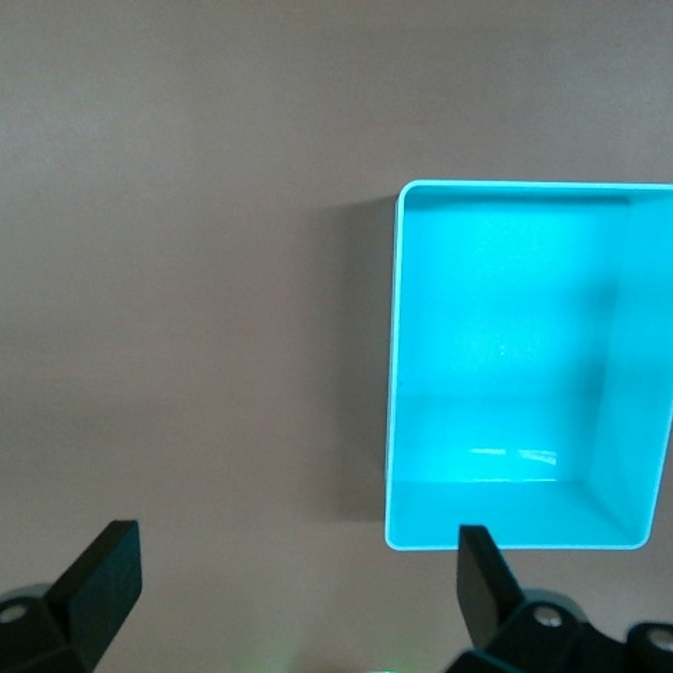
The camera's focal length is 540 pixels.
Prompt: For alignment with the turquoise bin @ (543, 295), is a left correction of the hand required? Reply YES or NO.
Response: NO

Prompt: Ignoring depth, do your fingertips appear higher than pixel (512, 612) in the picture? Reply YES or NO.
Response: YES

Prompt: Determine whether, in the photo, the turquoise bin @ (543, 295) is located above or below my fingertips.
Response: above

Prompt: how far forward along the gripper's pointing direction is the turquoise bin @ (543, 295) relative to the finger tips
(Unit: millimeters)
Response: 368 mm

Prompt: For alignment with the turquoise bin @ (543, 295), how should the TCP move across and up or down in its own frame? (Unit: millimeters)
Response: 211 mm right, 60 mm up

